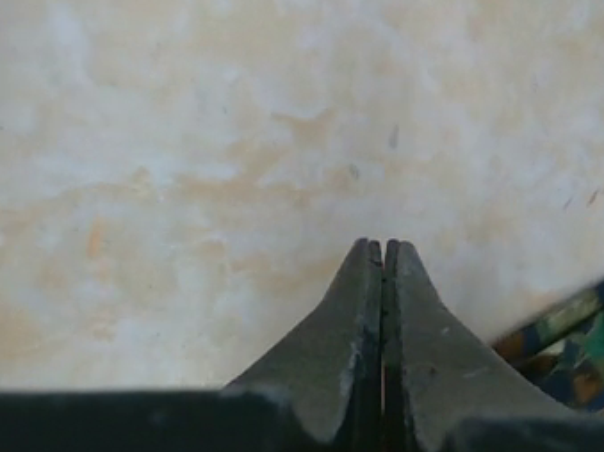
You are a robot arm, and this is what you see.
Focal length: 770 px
- true distance the surface at (515, 410) to the surface at (284, 271): 22.4 cm
- far object the surface at (284, 271) vs the surface at (38, 344): the surface at (284, 271)
- the surface at (515, 410) depth estimate: 7.3 cm
- nearest to cam (the surface at (380, 123)|the surface at (150, 169)): the surface at (150, 169)
- the surface at (243, 209) depth (from camera): 28.8 cm
- estimated depth of the surface at (84, 322): 26.1 cm
- distance the surface at (38, 344) to the surface at (84, 322): 1.5 cm
